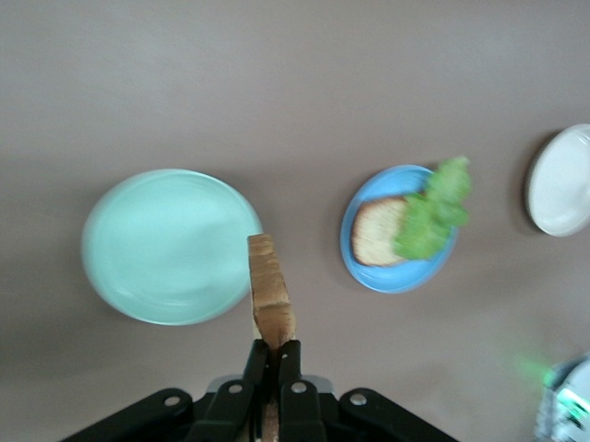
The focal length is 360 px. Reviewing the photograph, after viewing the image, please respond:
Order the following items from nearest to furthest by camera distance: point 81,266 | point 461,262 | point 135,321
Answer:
point 81,266 < point 135,321 < point 461,262

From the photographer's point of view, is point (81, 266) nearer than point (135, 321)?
Yes

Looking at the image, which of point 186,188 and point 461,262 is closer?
point 186,188

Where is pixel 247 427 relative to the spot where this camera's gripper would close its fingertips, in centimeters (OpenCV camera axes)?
(-0.5, -0.1, -5.6)

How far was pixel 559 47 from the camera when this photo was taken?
572 millimetres

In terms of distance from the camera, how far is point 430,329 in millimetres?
650

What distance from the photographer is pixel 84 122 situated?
1.265 ft

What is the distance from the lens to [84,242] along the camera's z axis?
1.373ft

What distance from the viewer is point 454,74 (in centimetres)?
52.3

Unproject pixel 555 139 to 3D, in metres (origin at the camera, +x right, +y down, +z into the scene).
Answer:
(0.439, -0.146, 0.603)

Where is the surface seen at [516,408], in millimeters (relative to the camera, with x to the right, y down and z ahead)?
(507, 425, 820)

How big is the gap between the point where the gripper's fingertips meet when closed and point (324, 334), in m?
0.43

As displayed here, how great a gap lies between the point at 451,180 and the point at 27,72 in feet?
1.77

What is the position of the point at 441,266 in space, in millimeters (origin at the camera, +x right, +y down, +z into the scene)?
(248, 72, 617)

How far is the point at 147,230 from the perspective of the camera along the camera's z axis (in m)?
0.43

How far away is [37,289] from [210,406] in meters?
0.42

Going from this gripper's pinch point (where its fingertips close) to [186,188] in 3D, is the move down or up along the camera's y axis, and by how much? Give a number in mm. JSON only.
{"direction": "up", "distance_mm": 107}

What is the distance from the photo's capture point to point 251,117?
17.47 inches

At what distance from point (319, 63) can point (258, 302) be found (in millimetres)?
379

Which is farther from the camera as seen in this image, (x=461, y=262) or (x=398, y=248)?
(x=461, y=262)

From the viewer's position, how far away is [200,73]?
411 millimetres

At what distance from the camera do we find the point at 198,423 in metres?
0.09

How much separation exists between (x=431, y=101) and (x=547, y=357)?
2.195 feet

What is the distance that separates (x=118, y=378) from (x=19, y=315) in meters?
0.15

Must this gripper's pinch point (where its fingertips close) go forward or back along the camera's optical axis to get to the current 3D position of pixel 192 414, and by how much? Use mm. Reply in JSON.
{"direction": "back", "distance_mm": 54}

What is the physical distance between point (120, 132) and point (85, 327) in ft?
0.81

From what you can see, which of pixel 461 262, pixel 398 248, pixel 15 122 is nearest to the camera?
pixel 15 122
